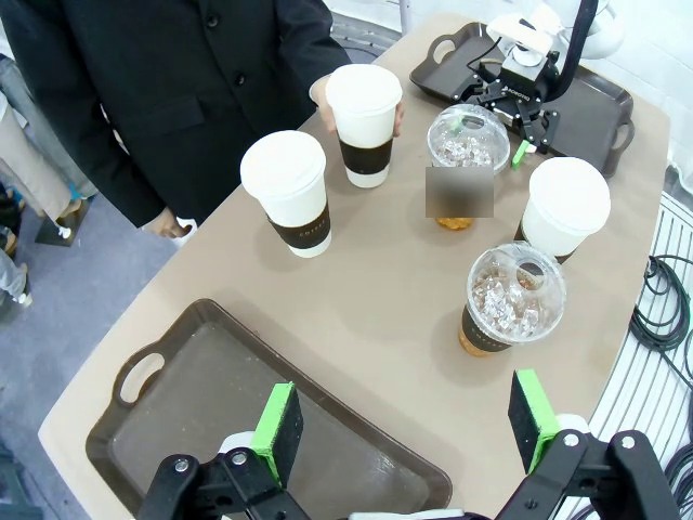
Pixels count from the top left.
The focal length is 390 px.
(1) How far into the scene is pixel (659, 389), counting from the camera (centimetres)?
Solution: 49.9 centimetres.
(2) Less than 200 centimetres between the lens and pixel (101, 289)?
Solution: Yes.
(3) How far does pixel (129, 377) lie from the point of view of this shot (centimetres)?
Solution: 46.6 centimetres.
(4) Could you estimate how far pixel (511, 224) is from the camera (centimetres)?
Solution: 51.3 centimetres.
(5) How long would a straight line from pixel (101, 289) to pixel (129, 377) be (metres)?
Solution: 1.421 metres.
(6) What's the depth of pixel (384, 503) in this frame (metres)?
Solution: 0.378 metres.
